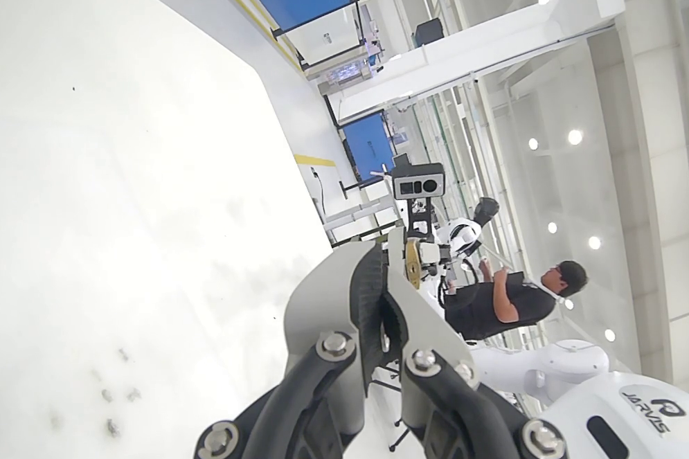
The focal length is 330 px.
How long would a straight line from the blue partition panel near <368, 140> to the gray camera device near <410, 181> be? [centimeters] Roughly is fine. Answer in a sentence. The straight-line distance between the blue partition panel near <368, 140> and the gray camera device near <410, 181> is 519 centimetres.
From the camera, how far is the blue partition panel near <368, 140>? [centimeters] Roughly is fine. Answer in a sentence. The distance between the lens and the blue partition panel near <368, 140> is 519 centimetres.
